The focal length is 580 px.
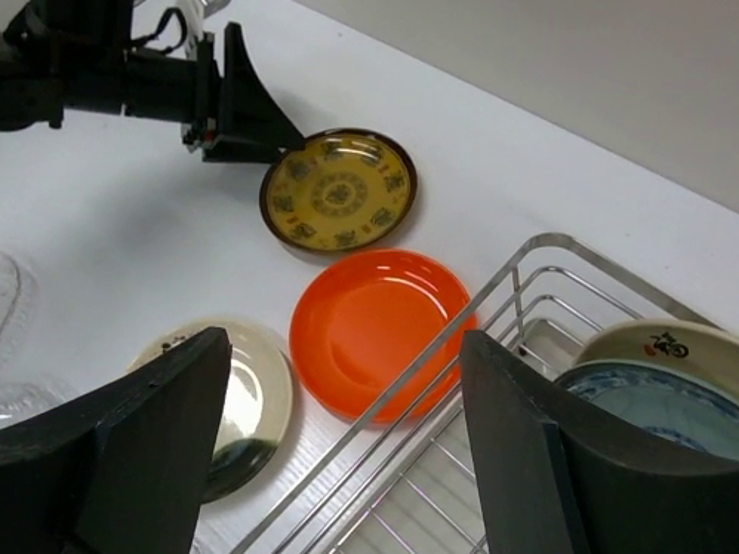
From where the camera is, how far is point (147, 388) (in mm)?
100

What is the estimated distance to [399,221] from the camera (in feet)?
1.719

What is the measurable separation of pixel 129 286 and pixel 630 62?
48.0cm

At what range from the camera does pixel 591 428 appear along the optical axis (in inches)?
3.28

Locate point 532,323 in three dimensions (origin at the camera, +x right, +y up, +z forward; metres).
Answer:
(0.124, -0.035, 0.443)

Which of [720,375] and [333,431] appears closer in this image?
[720,375]

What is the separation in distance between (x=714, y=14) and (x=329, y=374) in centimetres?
37.9

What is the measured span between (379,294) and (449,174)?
14.7cm

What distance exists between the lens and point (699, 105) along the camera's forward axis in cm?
45.0

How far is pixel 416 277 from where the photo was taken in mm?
495

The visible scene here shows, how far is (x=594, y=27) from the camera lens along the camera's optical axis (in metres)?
0.464

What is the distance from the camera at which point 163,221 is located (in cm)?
57.8

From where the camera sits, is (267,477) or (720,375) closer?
(720,375)

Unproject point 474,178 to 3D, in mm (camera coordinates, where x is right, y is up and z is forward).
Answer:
(100, 94, 554)

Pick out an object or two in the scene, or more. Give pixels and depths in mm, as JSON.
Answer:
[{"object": "tan plate", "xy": [708, 348], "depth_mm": 269}]

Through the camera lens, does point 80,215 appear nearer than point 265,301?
No

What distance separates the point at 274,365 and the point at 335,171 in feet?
0.685

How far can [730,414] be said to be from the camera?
0.835 ft
